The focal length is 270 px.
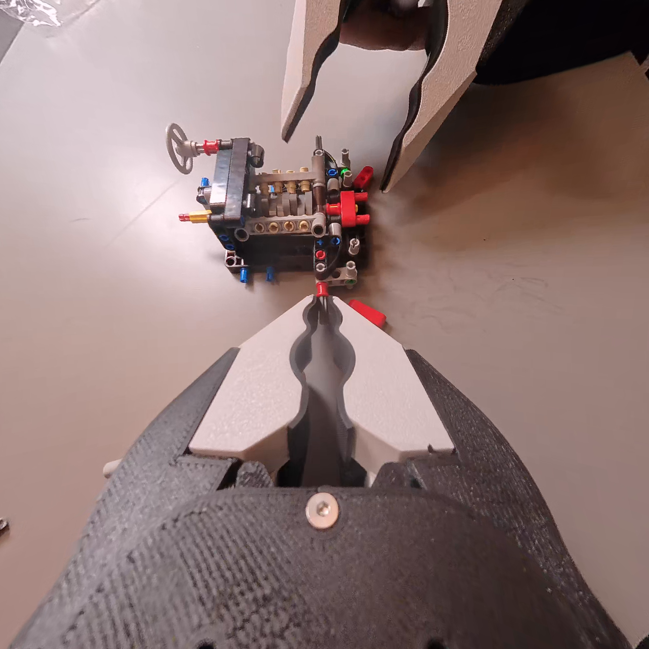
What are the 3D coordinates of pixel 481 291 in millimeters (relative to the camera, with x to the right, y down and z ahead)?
(95, -20, 165)

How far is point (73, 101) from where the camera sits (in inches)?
9.10

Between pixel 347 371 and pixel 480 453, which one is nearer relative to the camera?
pixel 480 453

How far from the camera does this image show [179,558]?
0.145 ft

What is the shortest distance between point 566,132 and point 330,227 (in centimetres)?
21.0

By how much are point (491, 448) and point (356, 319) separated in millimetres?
62

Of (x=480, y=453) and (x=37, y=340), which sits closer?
(x=480, y=453)

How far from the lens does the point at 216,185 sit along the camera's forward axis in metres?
0.137

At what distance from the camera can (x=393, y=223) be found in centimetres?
18.3

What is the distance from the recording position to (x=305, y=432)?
0.425ft

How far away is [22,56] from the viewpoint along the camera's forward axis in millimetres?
254

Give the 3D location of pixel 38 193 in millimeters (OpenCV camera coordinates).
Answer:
(-208, -95, 198)

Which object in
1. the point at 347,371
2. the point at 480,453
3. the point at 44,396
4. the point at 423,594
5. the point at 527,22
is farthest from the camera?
the point at 527,22

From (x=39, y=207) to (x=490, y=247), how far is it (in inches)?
12.28

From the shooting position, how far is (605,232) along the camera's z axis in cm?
17.6

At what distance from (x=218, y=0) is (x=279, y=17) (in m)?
0.073

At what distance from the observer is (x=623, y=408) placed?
141 mm
